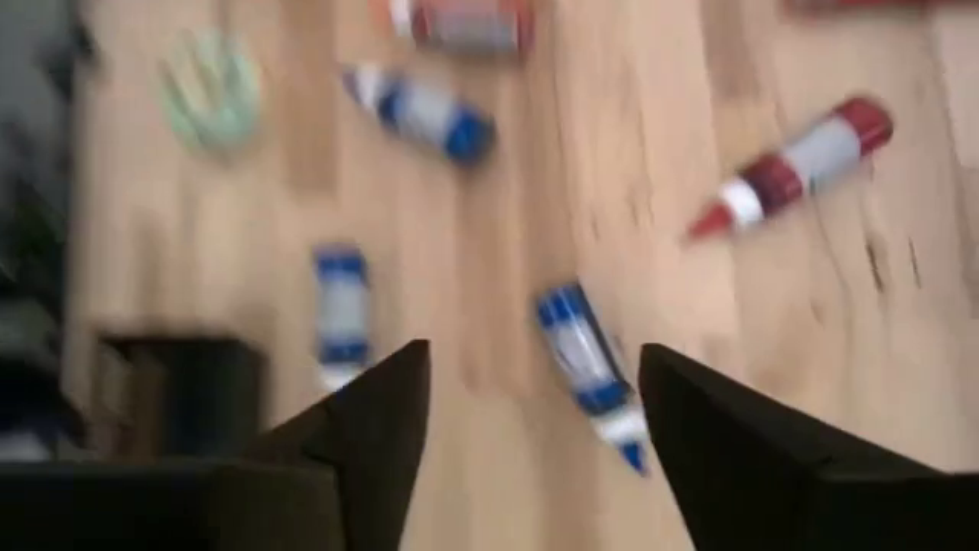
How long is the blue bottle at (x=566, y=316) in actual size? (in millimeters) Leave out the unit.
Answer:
125
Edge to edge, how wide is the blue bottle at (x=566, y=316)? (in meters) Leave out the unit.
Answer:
0.028
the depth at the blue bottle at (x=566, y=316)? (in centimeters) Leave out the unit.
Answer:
29.0
